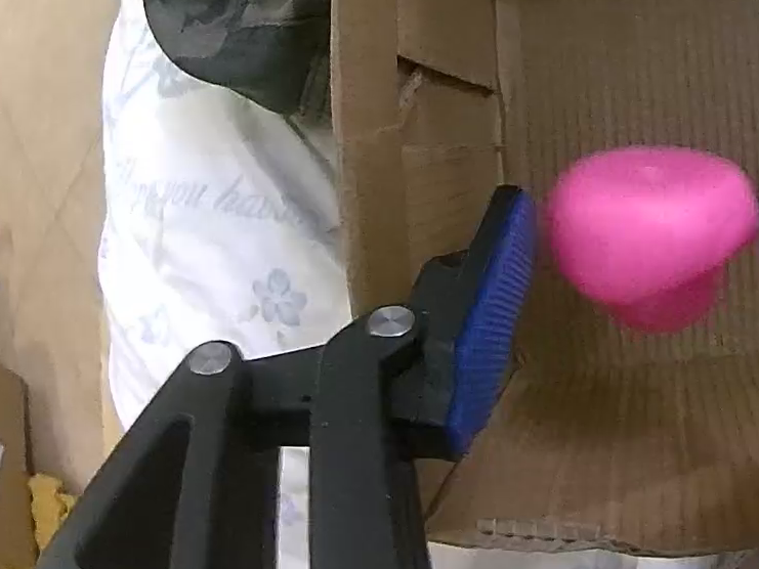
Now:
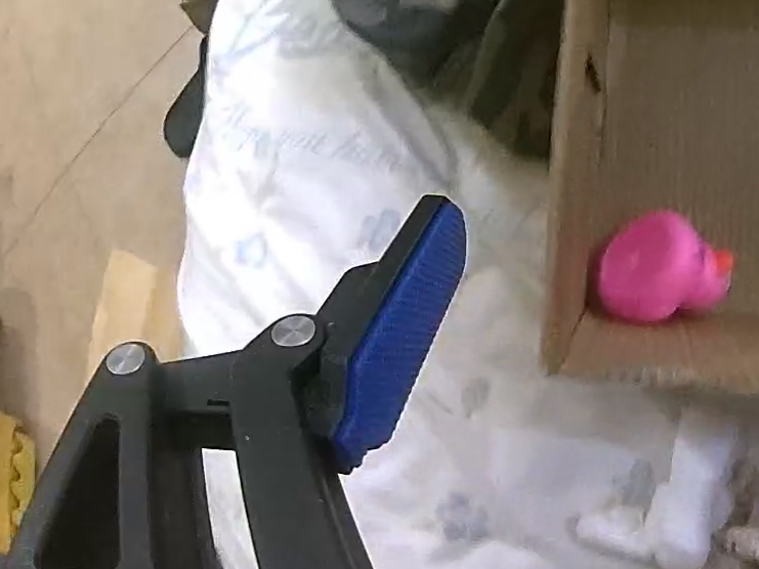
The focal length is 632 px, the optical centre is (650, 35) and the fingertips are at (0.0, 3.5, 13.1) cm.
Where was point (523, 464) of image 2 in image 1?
[464, 566]
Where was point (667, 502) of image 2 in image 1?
out of view
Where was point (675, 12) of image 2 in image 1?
out of view
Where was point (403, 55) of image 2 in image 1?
[245, 89]
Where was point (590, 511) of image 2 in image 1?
out of view
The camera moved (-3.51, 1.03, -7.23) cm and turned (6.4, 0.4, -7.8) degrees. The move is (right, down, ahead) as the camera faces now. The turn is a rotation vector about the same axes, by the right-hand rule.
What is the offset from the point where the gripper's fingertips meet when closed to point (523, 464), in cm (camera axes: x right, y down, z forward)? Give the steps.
In image 1: (464, 566)
Lens distortion: too large to triangulate
Depth by eye ≈ 20.0 cm
Right of the camera ≈ -4.9 cm
Down from the camera ≈ 16.6 cm
From the fingertips = (right, down, depth) - fingertips = (-4.9, 16.6, 20.0) - (0.0, 3.5, 13.1) = (-4.9, 13.1, 6.9) cm
Is that point where the fingertips would close? no
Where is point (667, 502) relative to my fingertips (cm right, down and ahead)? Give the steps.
In image 1: out of view, so can't triangulate
Depth by eye ≈ 17.8 cm
Right of the camera ≈ 0.6 cm
Down from the camera ≈ 16.5 cm
From the fingertips = (right, down, depth) - fingertips = (0.6, 16.5, 17.8) - (0.0, 3.5, 13.1) = (0.6, 13.0, 4.7) cm
Is that point where the fingertips would close? no
